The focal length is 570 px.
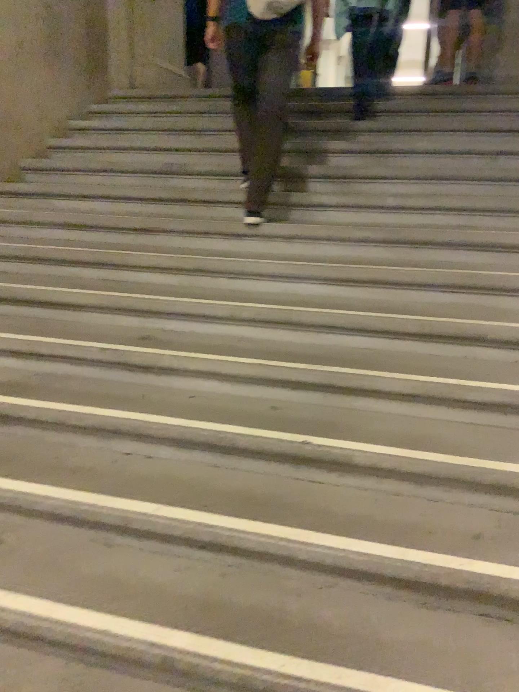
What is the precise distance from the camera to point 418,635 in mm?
1521

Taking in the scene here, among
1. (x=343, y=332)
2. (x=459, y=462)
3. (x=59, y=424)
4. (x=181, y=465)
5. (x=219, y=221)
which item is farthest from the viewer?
(x=219, y=221)

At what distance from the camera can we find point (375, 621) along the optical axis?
5.12 feet

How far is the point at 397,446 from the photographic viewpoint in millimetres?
2020

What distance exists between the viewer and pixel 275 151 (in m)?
3.15

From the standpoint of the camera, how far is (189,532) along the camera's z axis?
5.85 ft

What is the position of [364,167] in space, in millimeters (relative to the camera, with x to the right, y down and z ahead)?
(670, -1074, 3605)

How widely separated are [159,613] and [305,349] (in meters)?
1.20

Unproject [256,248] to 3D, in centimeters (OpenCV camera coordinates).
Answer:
(-1, -47, 298)

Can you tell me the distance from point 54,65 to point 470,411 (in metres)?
3.88

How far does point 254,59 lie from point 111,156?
1.66 meters

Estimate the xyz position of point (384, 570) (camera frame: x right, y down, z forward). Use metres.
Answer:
(0.35, 0.65, 1.62)

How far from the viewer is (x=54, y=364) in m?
2.51

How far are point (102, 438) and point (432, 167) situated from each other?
2.54 metres

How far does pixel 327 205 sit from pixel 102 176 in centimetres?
164

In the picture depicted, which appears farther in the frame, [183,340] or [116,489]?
[183,340]

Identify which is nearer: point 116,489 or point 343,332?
point 116,489

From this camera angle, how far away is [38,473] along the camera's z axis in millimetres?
2014

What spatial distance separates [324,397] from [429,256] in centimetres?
105

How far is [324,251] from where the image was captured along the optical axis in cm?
289

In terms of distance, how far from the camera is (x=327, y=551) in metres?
1.66

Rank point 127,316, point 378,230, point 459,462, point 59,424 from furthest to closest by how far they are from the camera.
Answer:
point 378,230
point 127,316
point 59,424
point 459,462

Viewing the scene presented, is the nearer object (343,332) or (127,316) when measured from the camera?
(343,332)
